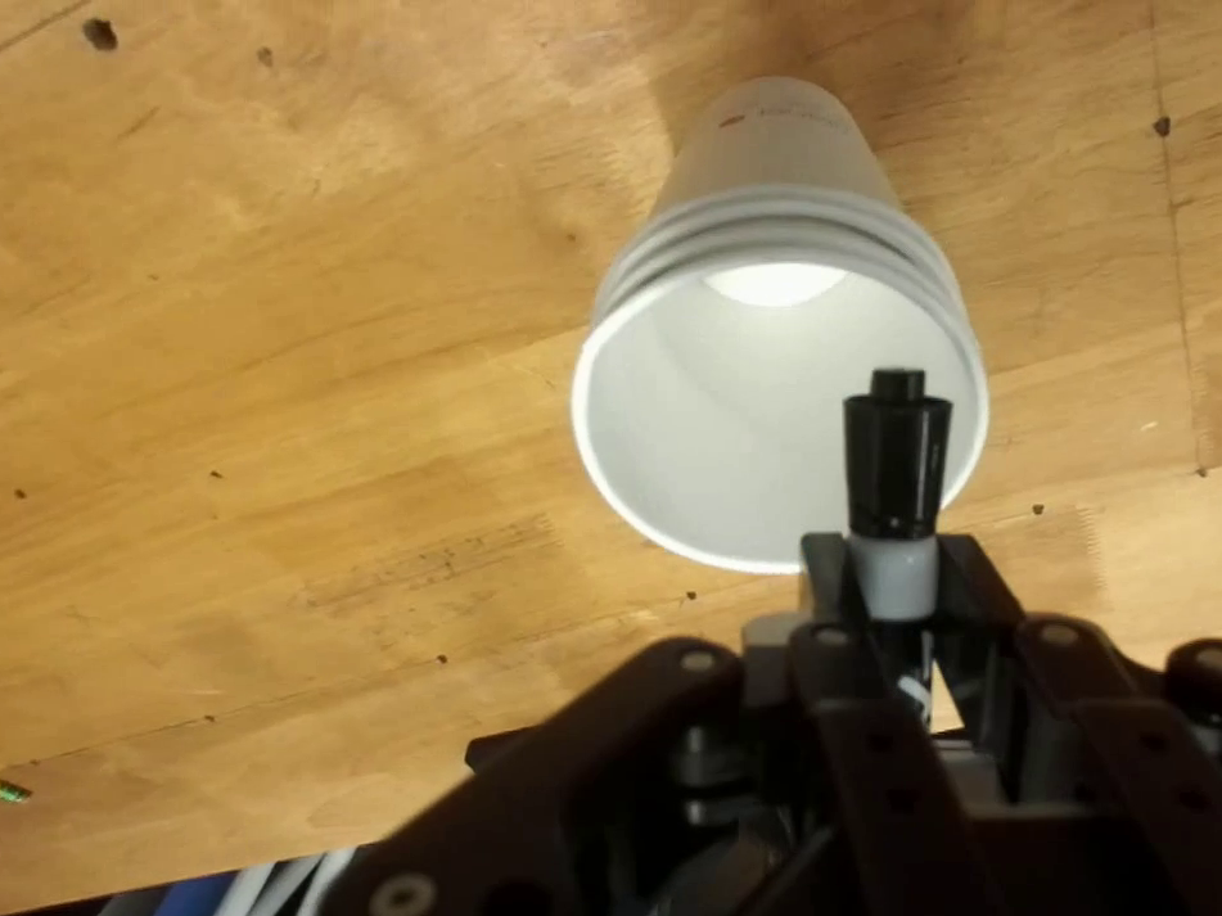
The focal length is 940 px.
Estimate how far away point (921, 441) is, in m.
0.149
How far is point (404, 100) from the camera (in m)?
0.296
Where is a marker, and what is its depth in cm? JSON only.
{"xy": [896, 501], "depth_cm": 15.2}
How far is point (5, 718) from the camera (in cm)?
53.1
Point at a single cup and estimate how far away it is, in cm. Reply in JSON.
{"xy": [731, 438], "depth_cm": 25.6}
